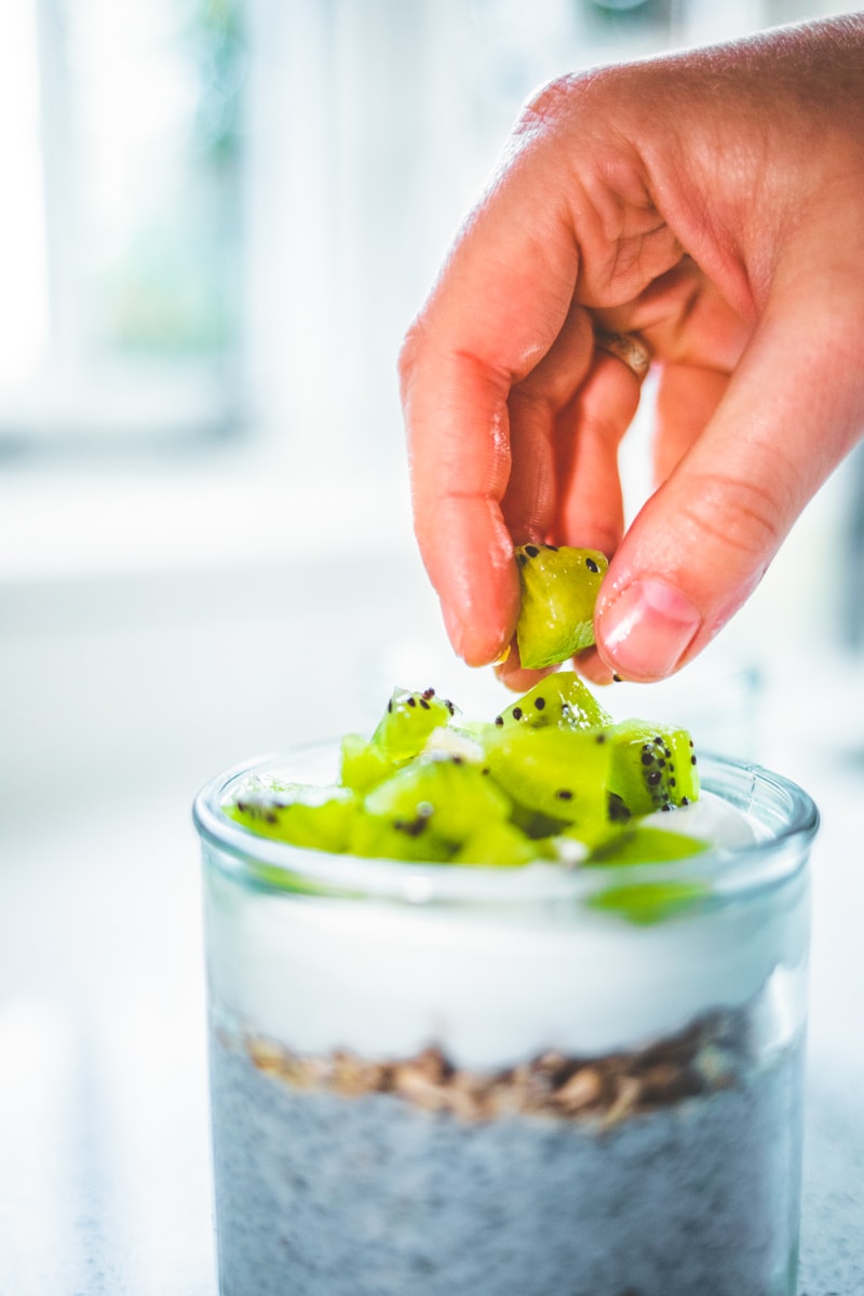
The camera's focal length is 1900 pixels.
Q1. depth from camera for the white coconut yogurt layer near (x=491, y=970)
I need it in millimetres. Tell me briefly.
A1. That's 243 millimeters.

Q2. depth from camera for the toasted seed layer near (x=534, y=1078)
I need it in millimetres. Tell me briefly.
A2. That's 246 millimeters.

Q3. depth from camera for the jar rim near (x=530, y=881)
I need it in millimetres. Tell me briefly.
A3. That's 237 millimeters.

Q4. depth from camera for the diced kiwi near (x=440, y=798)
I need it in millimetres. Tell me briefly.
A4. That's 258 millimeters.

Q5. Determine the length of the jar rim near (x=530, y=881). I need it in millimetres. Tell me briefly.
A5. It comes to about 80 millimeters.

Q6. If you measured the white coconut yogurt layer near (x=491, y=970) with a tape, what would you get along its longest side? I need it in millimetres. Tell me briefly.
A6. Somewhere around 77 millimeters.

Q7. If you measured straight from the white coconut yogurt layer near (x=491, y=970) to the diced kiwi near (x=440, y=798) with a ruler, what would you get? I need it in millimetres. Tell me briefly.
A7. 26 millimeters or so.

